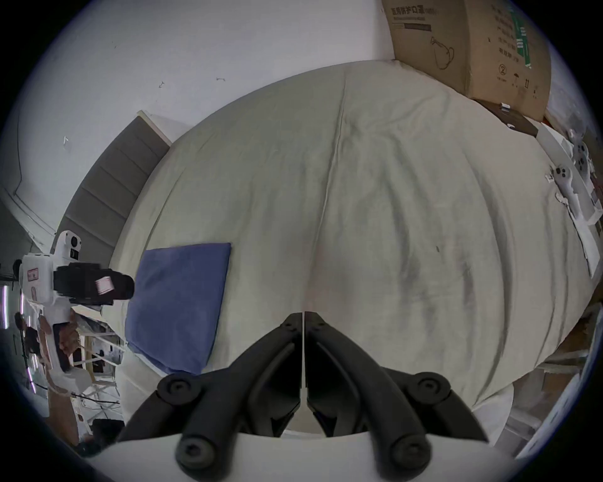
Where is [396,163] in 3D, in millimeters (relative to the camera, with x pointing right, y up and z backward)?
(132, 108, -211)

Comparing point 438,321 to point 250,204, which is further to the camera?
point 250,204

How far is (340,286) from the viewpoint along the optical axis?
0.560 feet

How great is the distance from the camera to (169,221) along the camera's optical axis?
1.190 feet

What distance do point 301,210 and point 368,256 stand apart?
104 mm

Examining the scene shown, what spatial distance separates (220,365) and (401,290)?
0.223 meters

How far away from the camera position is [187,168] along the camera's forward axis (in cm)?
47.3

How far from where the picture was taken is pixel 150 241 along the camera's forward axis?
36.8 cm

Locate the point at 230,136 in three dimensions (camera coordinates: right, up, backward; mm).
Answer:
(-209, 312, -446)

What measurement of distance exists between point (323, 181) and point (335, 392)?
0.233m

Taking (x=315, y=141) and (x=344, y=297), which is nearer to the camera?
(x=344, y=297)

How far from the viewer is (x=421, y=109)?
24.8cm

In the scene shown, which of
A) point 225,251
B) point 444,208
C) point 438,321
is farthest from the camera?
point 225,251

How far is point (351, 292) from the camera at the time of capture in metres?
0.164

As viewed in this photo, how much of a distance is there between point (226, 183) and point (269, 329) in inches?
11.07

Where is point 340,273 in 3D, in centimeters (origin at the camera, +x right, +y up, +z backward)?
(4.0, -3.3, -17.6)

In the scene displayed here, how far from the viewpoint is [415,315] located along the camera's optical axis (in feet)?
0.438

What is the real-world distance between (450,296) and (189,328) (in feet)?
1.038

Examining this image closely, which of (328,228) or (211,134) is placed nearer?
(328,228)

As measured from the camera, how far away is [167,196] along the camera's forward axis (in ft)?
1.434

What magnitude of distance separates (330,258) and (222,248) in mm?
156

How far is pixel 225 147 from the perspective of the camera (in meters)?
0.418

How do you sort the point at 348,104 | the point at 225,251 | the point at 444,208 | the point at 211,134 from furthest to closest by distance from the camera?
the point at 211,134
the point at 348,104
the point at 225,251
the point at 444,208
